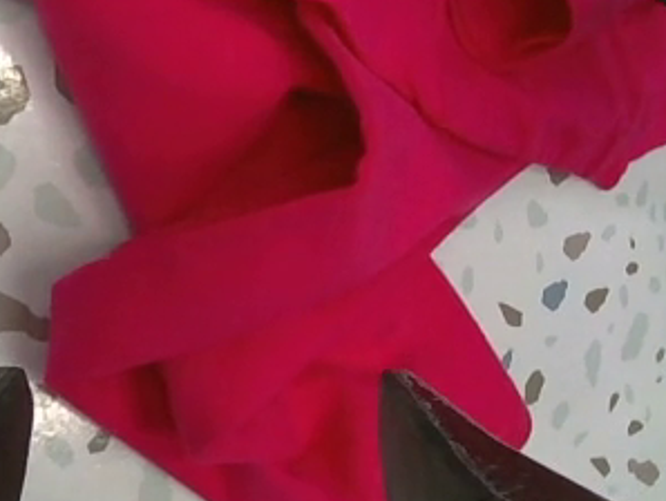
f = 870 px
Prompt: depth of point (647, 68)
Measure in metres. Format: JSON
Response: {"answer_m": 0.39}

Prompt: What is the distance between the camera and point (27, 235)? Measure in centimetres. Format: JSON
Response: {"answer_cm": 24}

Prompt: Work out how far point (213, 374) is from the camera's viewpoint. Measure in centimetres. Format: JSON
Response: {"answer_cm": 24}

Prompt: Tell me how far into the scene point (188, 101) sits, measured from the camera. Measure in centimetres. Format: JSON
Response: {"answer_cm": 23}

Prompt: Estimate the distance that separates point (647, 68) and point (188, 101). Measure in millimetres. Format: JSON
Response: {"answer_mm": 237}

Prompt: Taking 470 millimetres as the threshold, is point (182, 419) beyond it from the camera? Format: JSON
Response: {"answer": false}

